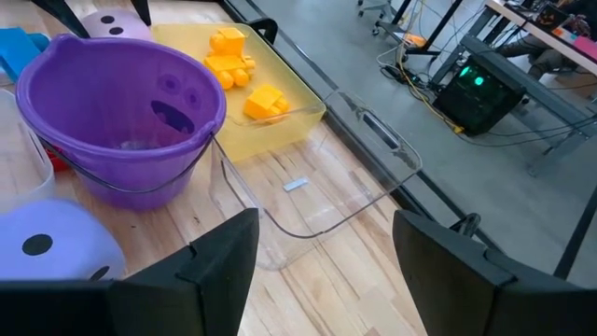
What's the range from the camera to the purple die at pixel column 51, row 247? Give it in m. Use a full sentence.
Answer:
The purple die at pixel column 51, row 247 is at a depth of 0.22 m.
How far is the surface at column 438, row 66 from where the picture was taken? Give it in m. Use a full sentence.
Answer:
The surface at column 438, row 66 has a depth from the camera of 3.22 m.
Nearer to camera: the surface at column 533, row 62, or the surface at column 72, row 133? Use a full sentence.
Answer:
Weighing the surface at column 533, row 62 against the surface at column 72, row 133 for camera distance, the nearer is the surface at column 72, row 133.
